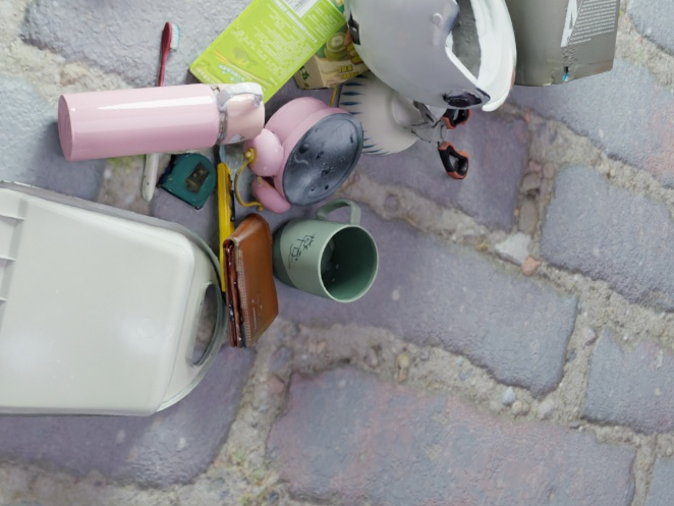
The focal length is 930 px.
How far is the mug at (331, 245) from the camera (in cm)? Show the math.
Edges: (272, 252), (378, 252)
Physical span parallel to the image plane: about 11.8 cm
Apparent span = 378 - 272 = 106 px
Distance = focal length * physical span / apparent span = 930 * 11.8 / 106 = 103.5 cm
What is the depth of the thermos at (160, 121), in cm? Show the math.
Edges: (58, 128), (264, 111)
Physical span parallel to the image plane: about 20.4 cm
Apparent span = sqrt((264 - 58)^2 + (128 - 111)^2) = 207 px
Distance = focal length * physical span / apparent span = 930 * 20.4 / 207 = 91.7 cm
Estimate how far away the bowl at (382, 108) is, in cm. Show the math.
Edges: (361, 74), (403, 151)
Physical span parallel to the image plane: about 10.4 cm
Apparent span = sqrt((403 - 361)^2 + (151 - 74)^2) = 88 px
Distance = focal length * physical span / apparent span = 930 * 10.4 / 88 = 109.9 cm
